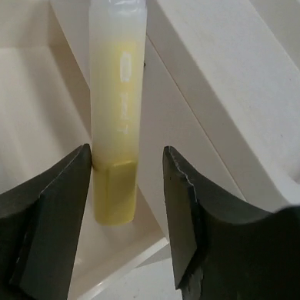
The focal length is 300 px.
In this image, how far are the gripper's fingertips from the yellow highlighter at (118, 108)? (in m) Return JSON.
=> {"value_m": 0.027}
